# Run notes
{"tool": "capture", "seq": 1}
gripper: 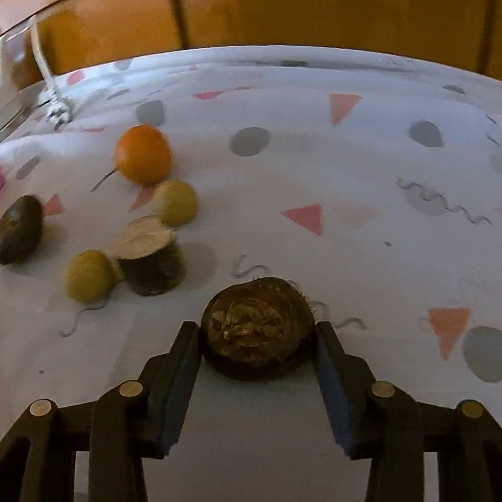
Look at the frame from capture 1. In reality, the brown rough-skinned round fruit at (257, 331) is 0.040 m wide.
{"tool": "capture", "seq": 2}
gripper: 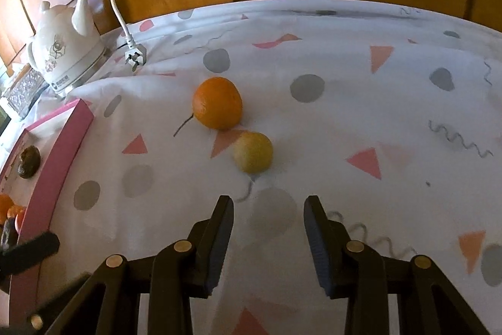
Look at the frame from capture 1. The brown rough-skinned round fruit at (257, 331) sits 0.105 m from the camera.
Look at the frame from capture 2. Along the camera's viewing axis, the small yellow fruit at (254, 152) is 0.144 m out.
